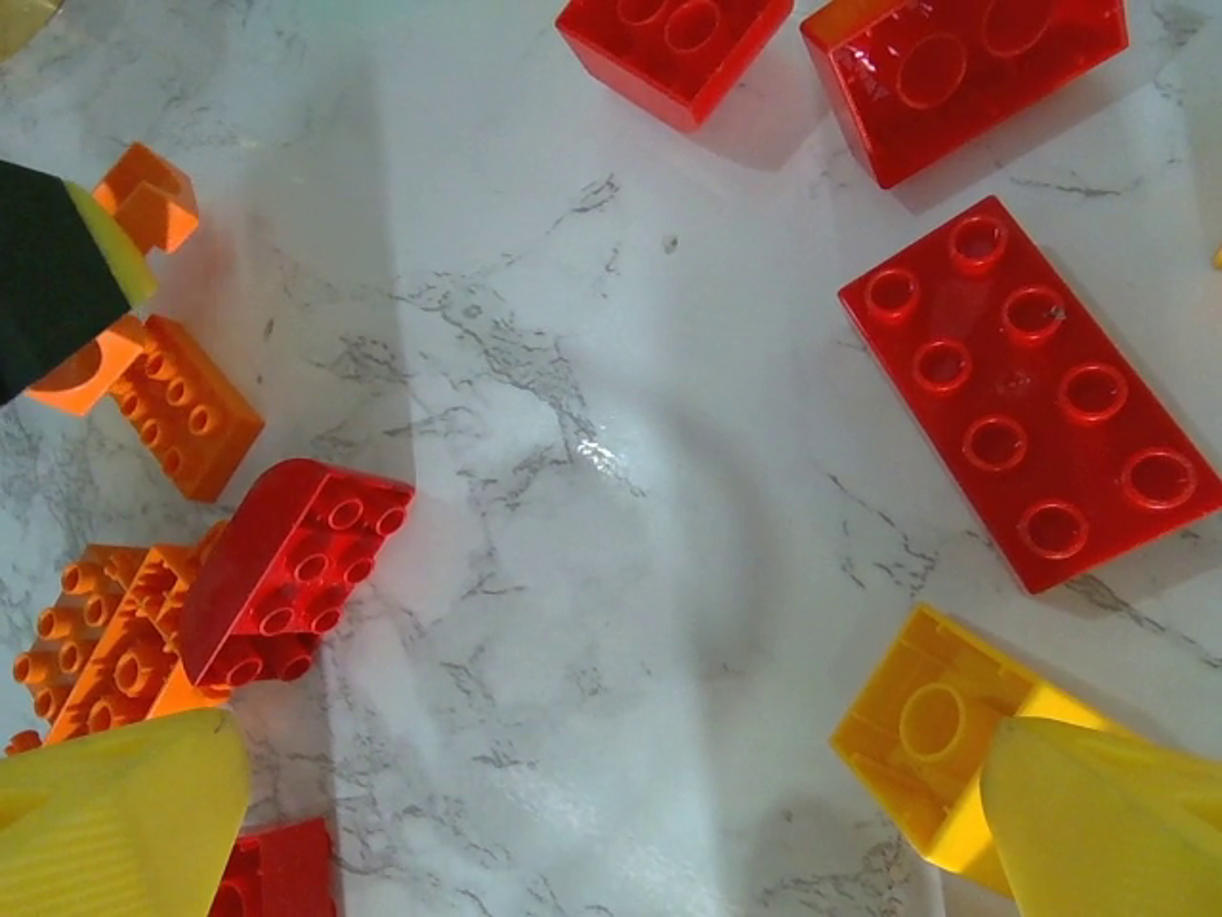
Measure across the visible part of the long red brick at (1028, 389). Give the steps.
Actual span ≈ 6.2 cm
Edge pixels: (928, 234), (1131, 546)
Apparent span = √((1131 - 928)² + (546 - 234)²) = 372 px
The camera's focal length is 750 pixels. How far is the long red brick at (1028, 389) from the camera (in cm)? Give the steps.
Distance from the camera = focal length · actual span / apparent span = 750 · 6.2 / 372 = 12.5 cm
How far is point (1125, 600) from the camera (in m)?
0.129
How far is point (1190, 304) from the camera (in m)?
0.133
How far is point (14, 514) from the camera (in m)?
0.280
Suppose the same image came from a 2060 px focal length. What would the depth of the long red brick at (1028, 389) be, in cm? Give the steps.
Distance from the camera = focal length · actual span / apparent span = 2060 · 6.2 / 372 = 34.3 cm
